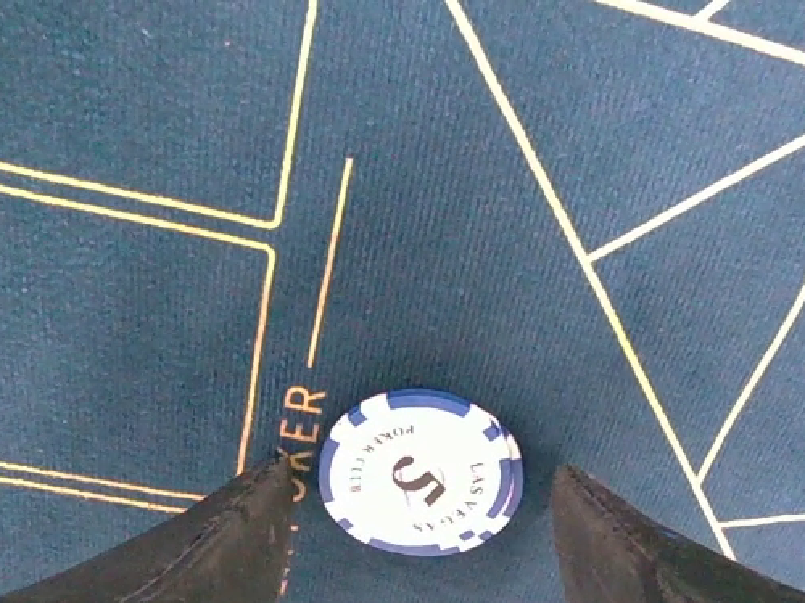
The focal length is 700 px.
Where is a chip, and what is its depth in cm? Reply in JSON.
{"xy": [421, 462], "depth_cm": 14.2}
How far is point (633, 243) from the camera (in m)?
0.127
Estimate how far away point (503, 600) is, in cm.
16.9
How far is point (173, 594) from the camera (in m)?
0.080
